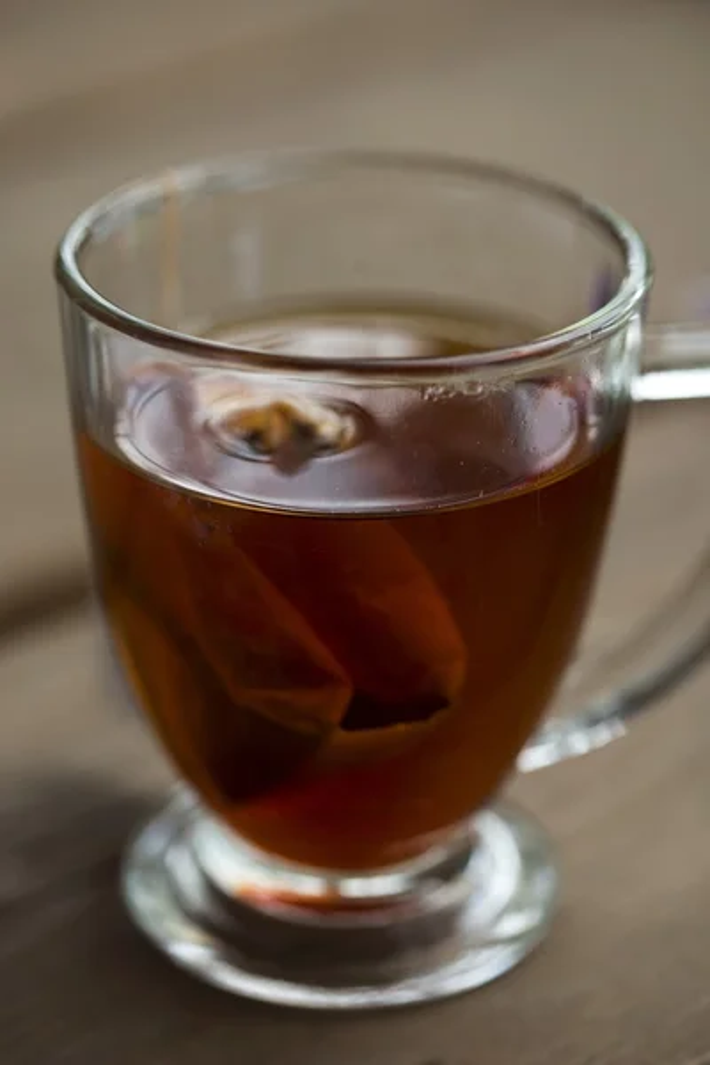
<question>depth of the tea bag at (208, 632)
(in mm)</question>
<answer>341 mm</answer>
<question>Longest side of the mug foot — how long (mm)?</question>
<answer>62 mm</answer>
<question>Guess how far the mug foot is from the lens. (in mm)</question>
<answer>372 mm</answer>
